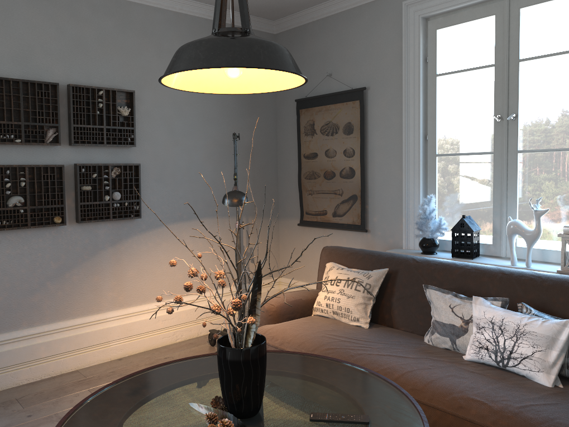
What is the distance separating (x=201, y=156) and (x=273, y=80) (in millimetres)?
2372

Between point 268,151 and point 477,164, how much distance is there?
6.50 feet

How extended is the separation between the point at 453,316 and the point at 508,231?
2.53ft

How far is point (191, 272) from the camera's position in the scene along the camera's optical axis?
73.7 inches

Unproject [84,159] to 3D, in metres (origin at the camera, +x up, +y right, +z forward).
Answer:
(0.38, -1.42, 3.50)

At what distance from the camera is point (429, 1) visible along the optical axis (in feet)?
11.2

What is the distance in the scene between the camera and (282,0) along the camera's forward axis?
13.0ft

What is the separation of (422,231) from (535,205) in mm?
783

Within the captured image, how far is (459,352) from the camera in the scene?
2516 millimetres

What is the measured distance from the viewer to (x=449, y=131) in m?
3.43

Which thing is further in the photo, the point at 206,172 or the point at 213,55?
the point at 206,172

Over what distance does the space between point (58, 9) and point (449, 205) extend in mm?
2996

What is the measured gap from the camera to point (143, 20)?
12.3 ft

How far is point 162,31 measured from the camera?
3.86 metres

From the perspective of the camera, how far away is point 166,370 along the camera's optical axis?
86.9 inches

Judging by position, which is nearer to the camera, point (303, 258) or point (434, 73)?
point (434, 73)

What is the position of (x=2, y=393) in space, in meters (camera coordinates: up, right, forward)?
(-1.14, -1.78, 3.13)

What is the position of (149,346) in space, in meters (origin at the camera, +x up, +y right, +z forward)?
(-1.03, -1.05, 3.87)

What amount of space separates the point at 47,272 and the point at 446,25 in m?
3.20

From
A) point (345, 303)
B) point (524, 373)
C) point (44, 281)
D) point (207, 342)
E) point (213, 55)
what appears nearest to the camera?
point (213, 55)

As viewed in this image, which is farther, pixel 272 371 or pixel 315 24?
pixel 315 24

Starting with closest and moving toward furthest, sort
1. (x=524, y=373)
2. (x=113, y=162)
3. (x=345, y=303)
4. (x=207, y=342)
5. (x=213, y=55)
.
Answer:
(x=213, y=55)
(x=524, y=373)
(x=345, y=303)
(x=113, y=162)
(x=207, y=342)

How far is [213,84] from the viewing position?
6.20ft
